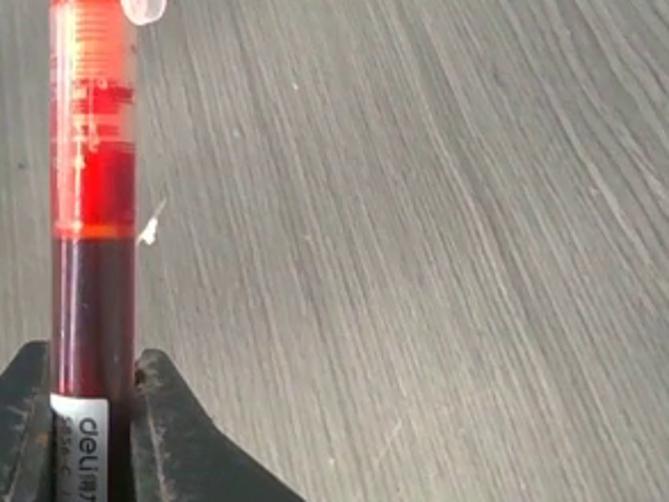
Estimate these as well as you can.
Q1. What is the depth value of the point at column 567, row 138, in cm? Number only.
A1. 32.2

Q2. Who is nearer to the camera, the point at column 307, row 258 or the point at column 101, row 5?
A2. point at column 101, row 5

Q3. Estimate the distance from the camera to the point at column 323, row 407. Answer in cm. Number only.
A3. 32.9

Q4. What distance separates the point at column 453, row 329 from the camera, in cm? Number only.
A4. 31.7

